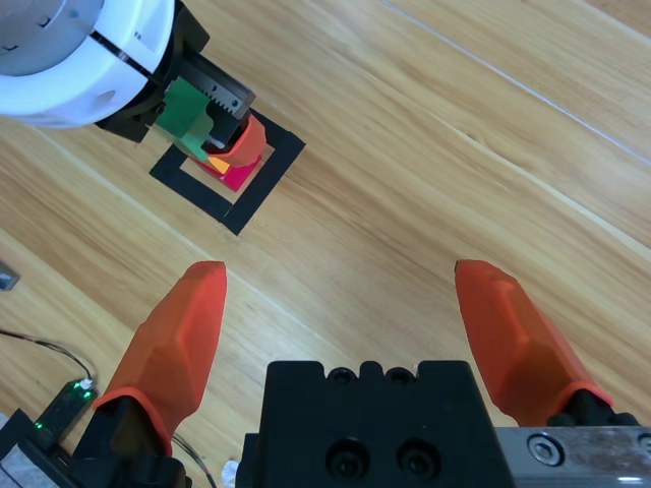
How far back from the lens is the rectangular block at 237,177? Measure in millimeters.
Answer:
The rectangular block at 237,177 sits about 347 mm away.
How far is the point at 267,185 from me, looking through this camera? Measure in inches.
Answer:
Its depth is about 13.9 in.
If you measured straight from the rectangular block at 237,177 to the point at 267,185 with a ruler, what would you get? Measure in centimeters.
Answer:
I get 2.6 cm.
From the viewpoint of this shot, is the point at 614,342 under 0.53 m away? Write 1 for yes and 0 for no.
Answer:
1
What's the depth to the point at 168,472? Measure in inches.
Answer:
It's about 3.0 in away.
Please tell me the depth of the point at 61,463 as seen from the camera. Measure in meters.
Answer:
The point at 61,463 sits about 0.319 m away.
